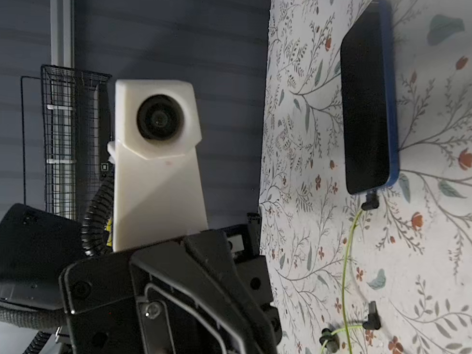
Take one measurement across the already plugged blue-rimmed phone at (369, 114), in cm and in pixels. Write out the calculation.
Physical size ~ 15.8 cm
Edges: (364, 10), (374, 207)
Apparent size = sqrt((374 - 364)**2 + (207 - 10)**2) = 197 px
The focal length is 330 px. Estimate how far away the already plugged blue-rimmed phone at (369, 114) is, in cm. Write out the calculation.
Depth = focal length * physical size / apparent size = 330 * 15.8 / 197 = 26.5 cm
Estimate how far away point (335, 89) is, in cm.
35.5
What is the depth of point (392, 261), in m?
0.252
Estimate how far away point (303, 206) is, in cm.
43.4
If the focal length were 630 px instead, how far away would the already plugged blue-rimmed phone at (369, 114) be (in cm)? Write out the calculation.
Depth = focal length * physical size / apparent size = 630 * 15.8 / 197 = 50.5 cm
